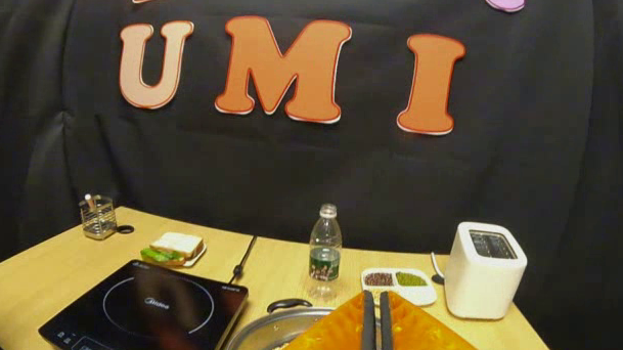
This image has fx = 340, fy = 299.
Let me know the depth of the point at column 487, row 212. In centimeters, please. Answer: 82.0 cm.
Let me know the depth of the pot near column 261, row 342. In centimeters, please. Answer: 40.5 cm.
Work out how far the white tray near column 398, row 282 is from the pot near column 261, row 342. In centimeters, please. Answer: 34.1 cm.
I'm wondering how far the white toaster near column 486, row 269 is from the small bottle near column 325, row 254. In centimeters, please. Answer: 28.0 cm.
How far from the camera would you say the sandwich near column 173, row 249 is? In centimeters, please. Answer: 66.7 cm.
